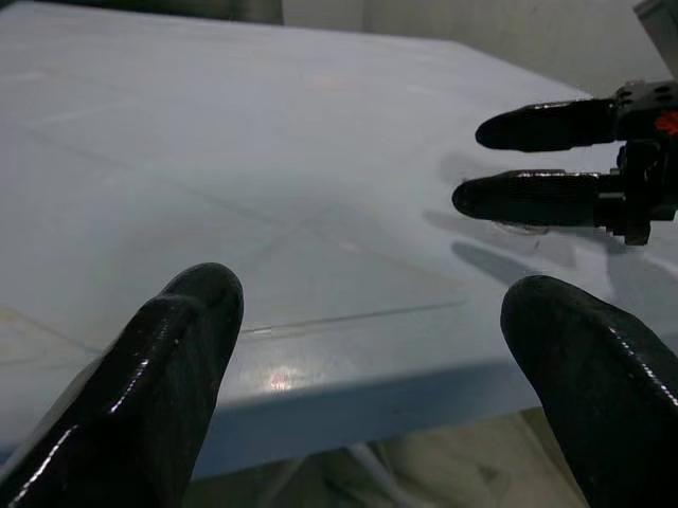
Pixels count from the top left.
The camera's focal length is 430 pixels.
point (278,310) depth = 17 cm
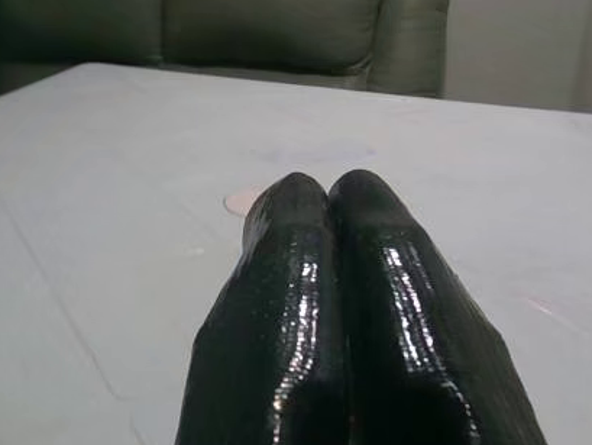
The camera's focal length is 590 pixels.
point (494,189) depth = 48 cm
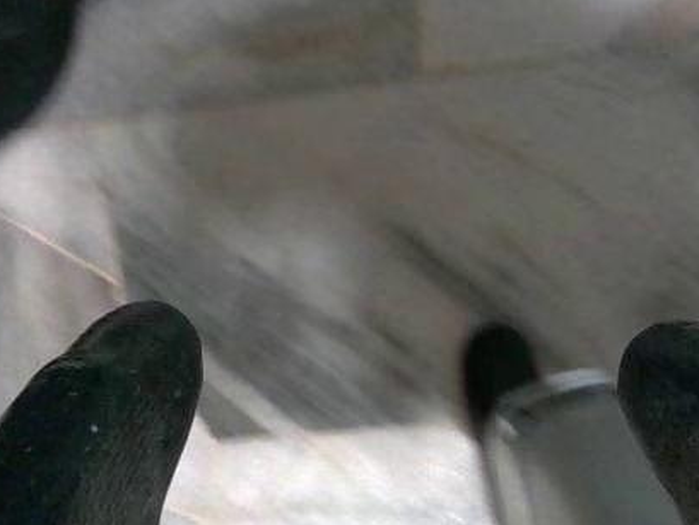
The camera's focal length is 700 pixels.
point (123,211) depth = 67 cm
